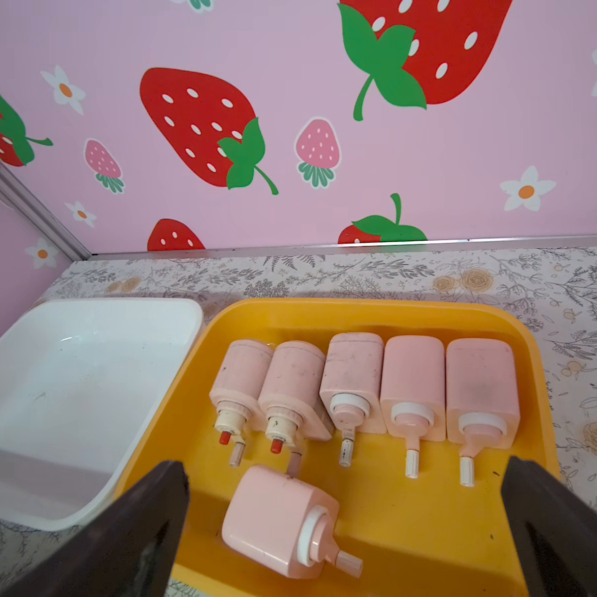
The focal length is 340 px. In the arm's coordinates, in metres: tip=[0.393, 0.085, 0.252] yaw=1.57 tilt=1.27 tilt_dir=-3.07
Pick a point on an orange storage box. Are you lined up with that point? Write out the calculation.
Orange storage box: at (534, 361)
Where the gripper would land if it went straight down: (420, 596)
Gap right in the picture ≈ 0.119 m
Gap up in the picture ≈ 0.127 m
Picture right, in the arm's axes = (cos(yaw), sin(yaw)) = (cos(1.57), sin(1.57)) = (0.001, 1.000)
Picture up, in the arm's axes = (-sin(yaw), cos(yaw)) = (-1.000, 0.001)
Move = gap right × picture right + gap up × picture up = 0.119 × (0.001, 1.000) + 0.127 × (-1.000, 0.001) = (-0.127, 0.119) m
Target = tip + move = (0.393, 0.085) + (-0.127, 0.119) = (0.266, 0.204) m
Length of the move = √((-0.127)² + 0.119²) = 0.174 m
Lined up (within 0.02 m)? 0.174 ≥ 0.02, so no
